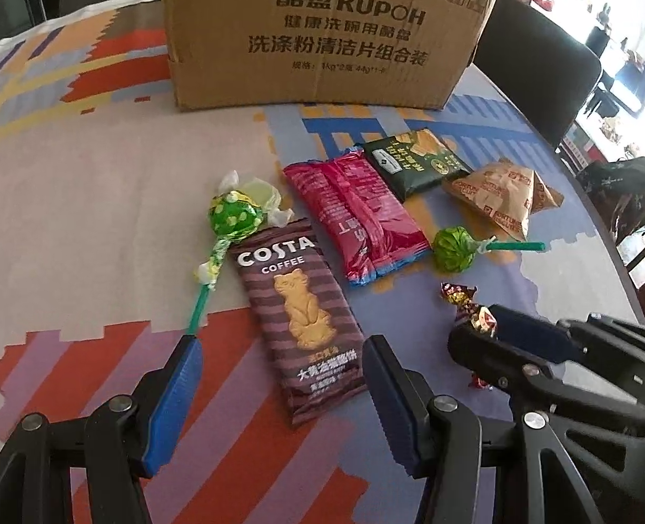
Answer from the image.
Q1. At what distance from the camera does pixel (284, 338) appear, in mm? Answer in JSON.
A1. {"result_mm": 132}

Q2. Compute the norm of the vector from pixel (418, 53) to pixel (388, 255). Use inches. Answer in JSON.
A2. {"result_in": 6.2}

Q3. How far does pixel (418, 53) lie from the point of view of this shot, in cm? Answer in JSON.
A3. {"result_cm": 19.6}

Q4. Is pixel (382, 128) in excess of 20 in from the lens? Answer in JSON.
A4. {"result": false}

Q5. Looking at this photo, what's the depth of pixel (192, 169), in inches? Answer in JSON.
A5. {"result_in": 6.9}

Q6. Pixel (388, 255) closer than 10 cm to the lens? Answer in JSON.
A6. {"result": false}

